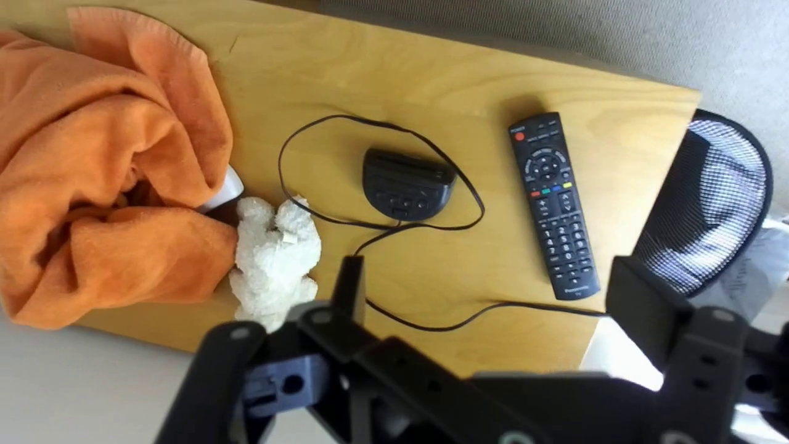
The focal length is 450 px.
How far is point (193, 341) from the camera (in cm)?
64.4
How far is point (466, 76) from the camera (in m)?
0.448
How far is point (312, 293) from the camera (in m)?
0.549
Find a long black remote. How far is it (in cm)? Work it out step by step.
Pixel: (554, 206)
Opposite edges: (531, 214), (579, 202)
Span in pixels = √((579 − 531)² + (214 − 202)²) = 49 px
Real span ≈ 4.8 cm
Distance from the camera = focal length × real span / span in pixels = 450 × 4.8 / 49 = 44.1 cm
